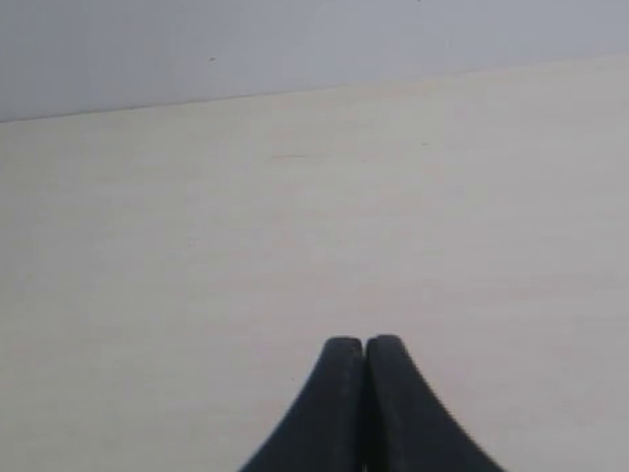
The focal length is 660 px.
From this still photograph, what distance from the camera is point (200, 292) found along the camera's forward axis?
432mm

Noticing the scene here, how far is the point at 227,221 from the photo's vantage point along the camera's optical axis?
0.497 metres

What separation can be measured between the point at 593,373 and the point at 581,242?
112mm

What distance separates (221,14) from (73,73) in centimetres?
16.6

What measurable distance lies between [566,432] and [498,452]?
0.113ft

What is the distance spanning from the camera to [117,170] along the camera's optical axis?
58.5cm

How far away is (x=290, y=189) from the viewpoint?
0.522 m

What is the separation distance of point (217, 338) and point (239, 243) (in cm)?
9.4

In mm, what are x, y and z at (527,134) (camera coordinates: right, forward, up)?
(180, 545, 85)

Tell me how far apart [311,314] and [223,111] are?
1.060ft

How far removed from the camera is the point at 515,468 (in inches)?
11.78

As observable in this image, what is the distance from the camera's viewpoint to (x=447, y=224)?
456 millimetres

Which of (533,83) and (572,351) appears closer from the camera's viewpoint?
(572,351)

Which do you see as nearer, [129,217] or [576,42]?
[129,217]

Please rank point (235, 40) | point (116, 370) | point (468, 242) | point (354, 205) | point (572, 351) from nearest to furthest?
point (572, 351), point (116, 370), point (468, 242), point (354, 205), point (235, 40)

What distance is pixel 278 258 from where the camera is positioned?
1.480ft

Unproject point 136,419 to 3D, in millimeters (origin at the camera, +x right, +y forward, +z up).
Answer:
(-92, 356, -94)

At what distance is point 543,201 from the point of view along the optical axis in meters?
0.463

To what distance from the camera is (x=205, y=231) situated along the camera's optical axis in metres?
0.491

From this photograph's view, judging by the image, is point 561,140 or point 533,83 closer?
point 561,140

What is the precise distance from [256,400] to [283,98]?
1.274 feet

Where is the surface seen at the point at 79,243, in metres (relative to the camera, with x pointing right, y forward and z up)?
(-0.171, 0.500, -0.005)

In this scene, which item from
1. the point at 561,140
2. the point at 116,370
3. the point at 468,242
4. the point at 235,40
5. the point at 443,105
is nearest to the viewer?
the point at 116,370
